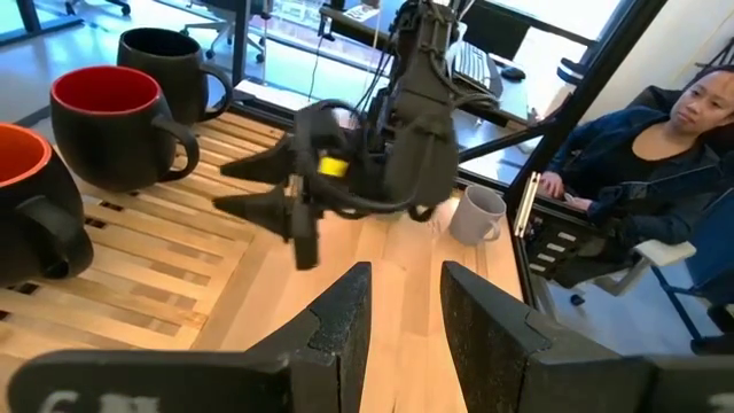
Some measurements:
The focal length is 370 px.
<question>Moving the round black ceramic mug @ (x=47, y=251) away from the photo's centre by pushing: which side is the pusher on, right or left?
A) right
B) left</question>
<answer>A</answer>
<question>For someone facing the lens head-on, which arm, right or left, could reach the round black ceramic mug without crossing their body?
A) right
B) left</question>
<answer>A</answer>
